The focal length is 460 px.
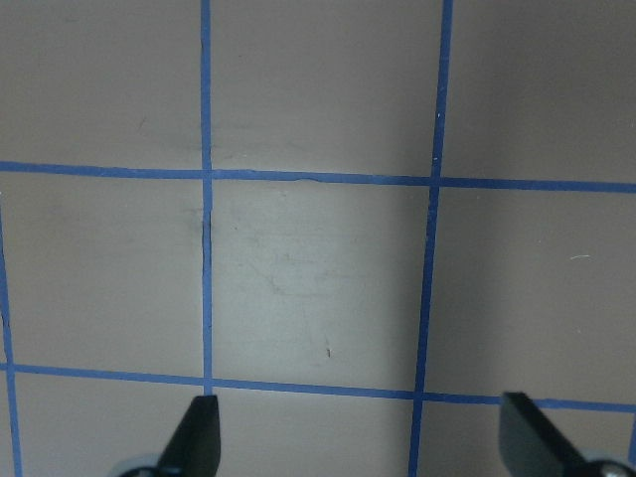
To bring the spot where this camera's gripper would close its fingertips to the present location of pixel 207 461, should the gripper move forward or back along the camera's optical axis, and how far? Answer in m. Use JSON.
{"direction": "back", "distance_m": 0.031}

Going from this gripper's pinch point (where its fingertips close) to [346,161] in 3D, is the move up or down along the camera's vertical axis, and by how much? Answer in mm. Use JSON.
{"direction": "up", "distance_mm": 138}

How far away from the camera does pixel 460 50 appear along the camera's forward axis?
0.453m

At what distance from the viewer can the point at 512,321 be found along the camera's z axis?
0.493 metres

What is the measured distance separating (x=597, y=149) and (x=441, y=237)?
0.175 m

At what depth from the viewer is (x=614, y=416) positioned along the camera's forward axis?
0.502 metres

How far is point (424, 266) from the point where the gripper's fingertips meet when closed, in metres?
0.345

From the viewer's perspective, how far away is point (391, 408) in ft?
1.702

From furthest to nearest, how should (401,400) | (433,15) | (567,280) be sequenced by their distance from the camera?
(401,400), (567,280), (433,15)

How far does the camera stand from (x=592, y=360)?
19.42 inches

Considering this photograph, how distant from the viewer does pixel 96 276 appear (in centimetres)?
51.7

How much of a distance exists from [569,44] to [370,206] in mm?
248

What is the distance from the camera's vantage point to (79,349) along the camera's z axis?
533 mm

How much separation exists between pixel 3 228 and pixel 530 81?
58.6 cm

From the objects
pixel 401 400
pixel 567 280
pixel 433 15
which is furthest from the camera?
pixel 401 400

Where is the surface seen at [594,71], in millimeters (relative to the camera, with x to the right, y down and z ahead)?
(266, -163, 447)

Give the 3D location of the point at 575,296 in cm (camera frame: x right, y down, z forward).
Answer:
(26.7, 6.2, 48.4)

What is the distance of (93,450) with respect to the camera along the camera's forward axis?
55.4cm

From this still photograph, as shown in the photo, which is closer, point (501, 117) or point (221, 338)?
point (501, 117)

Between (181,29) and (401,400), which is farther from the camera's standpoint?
(401,400)

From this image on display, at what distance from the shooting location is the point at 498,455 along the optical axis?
1.701ft

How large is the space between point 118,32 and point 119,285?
0.887 feet

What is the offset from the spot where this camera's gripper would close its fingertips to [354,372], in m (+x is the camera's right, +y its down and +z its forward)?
(0.024, 0.092, 0.354)

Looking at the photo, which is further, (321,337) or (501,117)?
(321,337)

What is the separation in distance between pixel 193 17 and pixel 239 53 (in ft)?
0.193

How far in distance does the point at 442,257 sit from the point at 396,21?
243 millimetres

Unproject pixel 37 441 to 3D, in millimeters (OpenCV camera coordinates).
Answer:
(-348, 249, 557)
